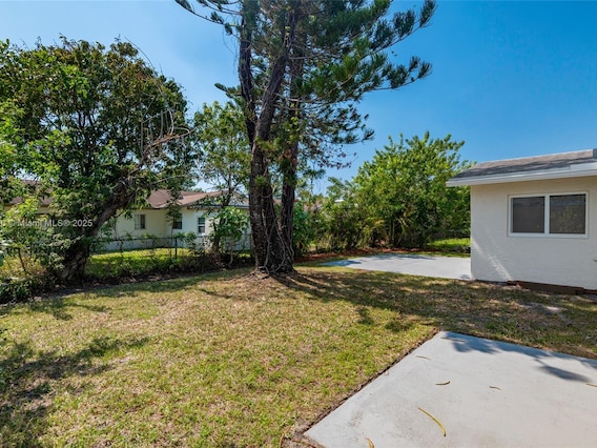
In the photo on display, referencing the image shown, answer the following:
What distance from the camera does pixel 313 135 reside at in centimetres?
837

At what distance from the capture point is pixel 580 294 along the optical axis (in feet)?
21.6

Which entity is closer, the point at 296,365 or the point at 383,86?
the point at 296,365

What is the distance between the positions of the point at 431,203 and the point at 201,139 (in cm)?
1180

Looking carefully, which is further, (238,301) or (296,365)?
(238,301)

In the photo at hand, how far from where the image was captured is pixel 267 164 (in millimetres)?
7876

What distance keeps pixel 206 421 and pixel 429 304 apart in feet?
15.6

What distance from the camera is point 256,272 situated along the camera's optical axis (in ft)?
27.0

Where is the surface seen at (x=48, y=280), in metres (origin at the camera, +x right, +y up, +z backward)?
(-5.99, -1.35, -7.22)

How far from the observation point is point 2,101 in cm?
369

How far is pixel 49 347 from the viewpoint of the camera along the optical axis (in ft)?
13.0

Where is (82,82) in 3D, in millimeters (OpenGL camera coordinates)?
(-3035, 1984, -4231)

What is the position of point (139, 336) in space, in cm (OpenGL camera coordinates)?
(-228, -160, -432)

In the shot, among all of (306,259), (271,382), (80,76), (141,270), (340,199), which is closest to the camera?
(271,382)

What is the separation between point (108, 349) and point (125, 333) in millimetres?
512

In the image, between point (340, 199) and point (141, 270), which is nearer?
point (141, 270)

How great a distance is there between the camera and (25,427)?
243 cm

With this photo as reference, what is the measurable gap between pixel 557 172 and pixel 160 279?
10.2 meters

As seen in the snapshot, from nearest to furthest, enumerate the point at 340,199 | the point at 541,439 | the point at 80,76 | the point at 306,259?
the point at 541,439
the point at 80,76
the point at 306,259
the point at 340,199

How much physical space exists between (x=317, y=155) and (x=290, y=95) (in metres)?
2.00

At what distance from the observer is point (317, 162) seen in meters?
9.07

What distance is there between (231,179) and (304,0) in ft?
21.9

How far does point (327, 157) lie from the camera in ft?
29.3
